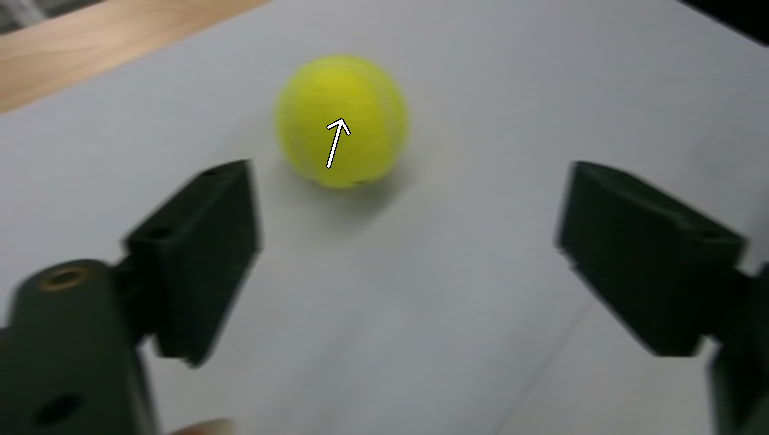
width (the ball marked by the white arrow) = 63 mm.
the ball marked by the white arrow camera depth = 174 mm.
